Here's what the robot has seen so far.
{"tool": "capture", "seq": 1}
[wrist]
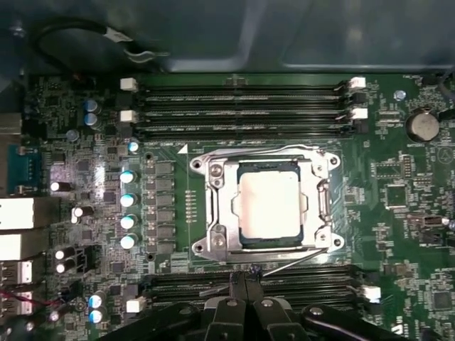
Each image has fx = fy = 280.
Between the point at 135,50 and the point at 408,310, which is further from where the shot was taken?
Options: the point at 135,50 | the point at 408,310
the point at 408,310
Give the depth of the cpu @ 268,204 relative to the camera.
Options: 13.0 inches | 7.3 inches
7.3 inches
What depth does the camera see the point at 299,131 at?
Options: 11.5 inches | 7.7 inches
7.7 inches
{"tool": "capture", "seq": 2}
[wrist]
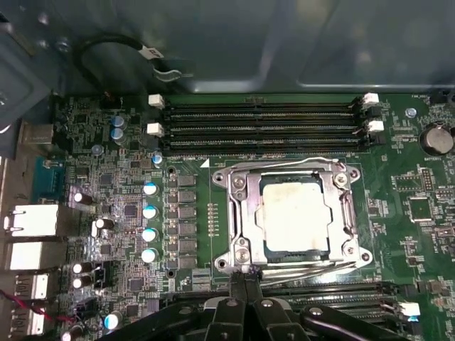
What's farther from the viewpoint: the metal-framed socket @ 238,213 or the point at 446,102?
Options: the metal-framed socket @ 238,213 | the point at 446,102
the point at 446,102
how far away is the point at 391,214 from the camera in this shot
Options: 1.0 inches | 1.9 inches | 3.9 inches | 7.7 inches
7.7 inches
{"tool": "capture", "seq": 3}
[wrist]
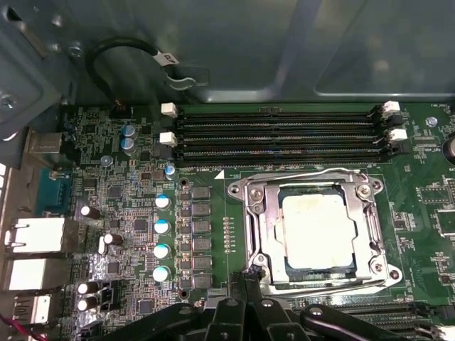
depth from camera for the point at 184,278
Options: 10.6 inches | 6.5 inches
6.5 inches
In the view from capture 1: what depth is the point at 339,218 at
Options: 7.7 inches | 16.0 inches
7.7 inches
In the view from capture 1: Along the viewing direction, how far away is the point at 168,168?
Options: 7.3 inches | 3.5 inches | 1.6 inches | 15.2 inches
7.3 inches
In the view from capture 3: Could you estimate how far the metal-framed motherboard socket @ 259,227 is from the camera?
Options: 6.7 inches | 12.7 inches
6.7 inches
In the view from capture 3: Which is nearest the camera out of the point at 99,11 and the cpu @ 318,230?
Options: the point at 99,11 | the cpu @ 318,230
the point at 99,11
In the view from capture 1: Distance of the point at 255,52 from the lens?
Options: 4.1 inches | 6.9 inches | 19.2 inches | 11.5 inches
6.9 inches
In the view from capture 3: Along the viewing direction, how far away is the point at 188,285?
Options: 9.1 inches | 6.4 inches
6.4 inches
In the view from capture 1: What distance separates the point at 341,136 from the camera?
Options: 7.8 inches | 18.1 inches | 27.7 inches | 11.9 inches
7.8 inches
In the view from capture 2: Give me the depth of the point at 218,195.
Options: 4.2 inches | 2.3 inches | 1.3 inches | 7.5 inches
7.5 inches
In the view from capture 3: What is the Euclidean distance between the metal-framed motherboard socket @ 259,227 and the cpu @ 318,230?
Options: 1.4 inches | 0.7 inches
1.4 inches
